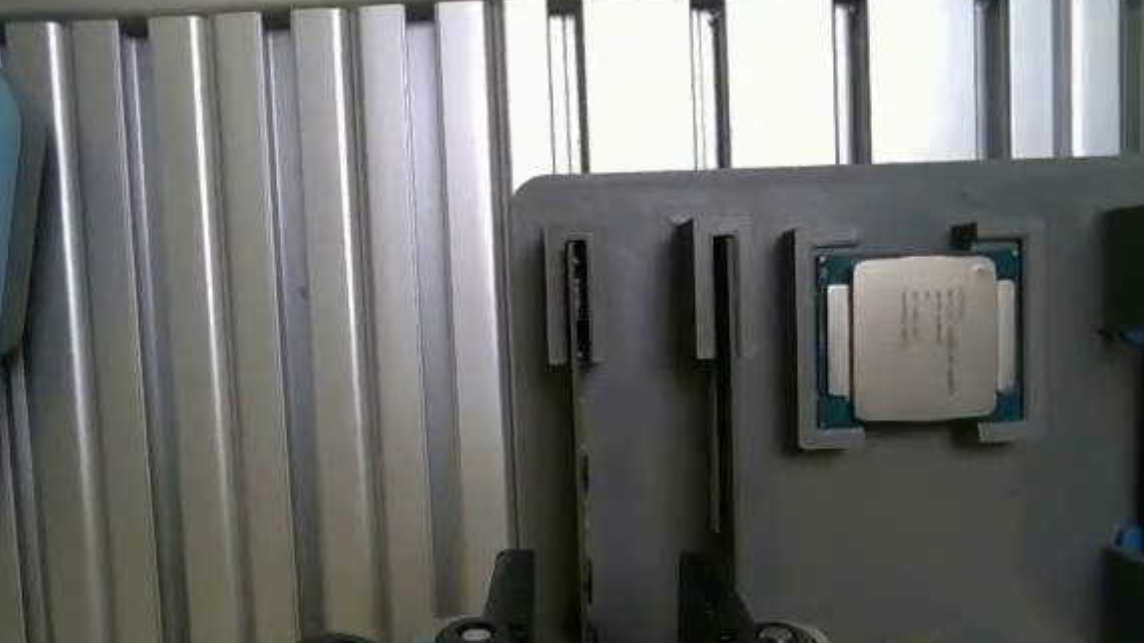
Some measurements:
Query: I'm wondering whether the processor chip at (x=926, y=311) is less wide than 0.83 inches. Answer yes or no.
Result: No
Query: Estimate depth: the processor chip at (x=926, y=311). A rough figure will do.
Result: 8 inches
